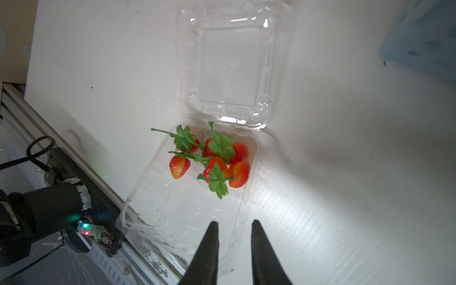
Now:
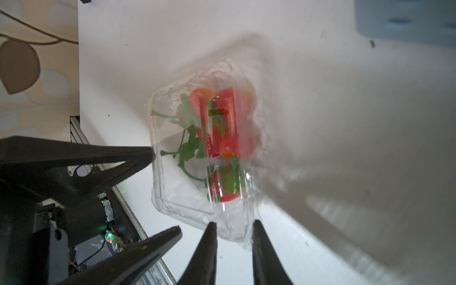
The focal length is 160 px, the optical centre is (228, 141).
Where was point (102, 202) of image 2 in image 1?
[77, 188]
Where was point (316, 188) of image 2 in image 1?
[338, 155]
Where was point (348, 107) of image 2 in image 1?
[366, 101]
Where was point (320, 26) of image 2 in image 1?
[354, 45]
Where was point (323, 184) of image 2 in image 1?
[343, 152]
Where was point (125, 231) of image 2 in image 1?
[111, 218]
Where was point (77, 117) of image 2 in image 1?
[16, 85]
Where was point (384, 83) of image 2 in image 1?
[388, 88]
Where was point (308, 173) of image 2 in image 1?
[333, 145]
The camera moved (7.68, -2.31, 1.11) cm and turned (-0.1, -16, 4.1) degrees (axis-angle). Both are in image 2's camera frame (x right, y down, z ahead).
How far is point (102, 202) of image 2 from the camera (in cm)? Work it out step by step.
In image 1: (77, 188)
Lens distortion: small
Corrected for the turn = (77, 188) rotated by (0.1, 16, -4.1) degrees = (148, 187)
Shift in x = 148 - 102 = 46 px
Pixels from centre = 148 - 228 = -80 px
Depth = (focal length * move right - pixels from centre * move ahead) / shift = (160 * 7.68 - (-80) * 1.11) / 46 = (1228.8 - (-88.8)) / 46 = 1317.6 / 46 = 28.6 cm
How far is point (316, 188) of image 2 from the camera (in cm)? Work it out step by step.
In image 1: (338, 155)
Lens distortion: small
Corrected for the turn = (338, 155) rotated by (0.1, 16, -4.1) degrees = (423, 147)
Shift in x = 423 - 316 = 107 px
Pixels from centre = 423 - 228 = 195 px
Depth = (focal length * move right - pixels from centre * move ahead) / shift = (160 * 7.68 - 195 * 1.11) / 107 = (1228.8 - 216.45) / 107 = 1012.35 / 107 = 9.5 cm
